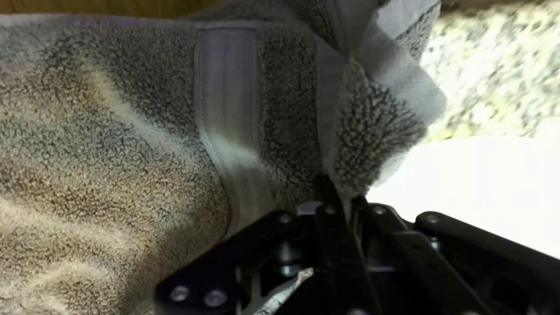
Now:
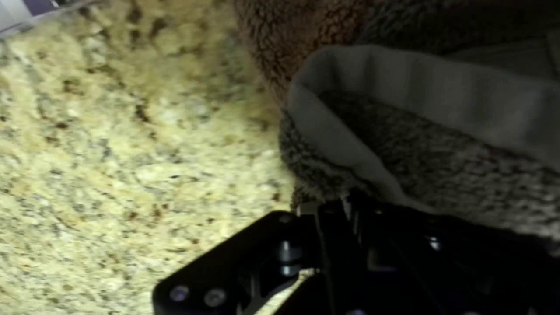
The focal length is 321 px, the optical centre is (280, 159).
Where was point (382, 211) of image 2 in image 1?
on the gripper
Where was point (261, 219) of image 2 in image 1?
on the gripper
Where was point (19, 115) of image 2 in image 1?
out of view
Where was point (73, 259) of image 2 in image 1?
out of view
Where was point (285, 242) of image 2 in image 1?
on the gripper
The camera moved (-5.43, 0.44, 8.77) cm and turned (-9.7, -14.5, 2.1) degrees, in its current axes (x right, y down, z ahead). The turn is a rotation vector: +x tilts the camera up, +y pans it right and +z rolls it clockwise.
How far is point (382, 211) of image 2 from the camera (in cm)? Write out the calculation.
In image 1: it moves with the camera, so can't triangulate
Depth by eye ≈ 12.7 cm
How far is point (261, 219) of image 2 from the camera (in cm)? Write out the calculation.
In image 1: it moves with the camera, so can't triangulate
Depth by eye ≈ 12.1 cm
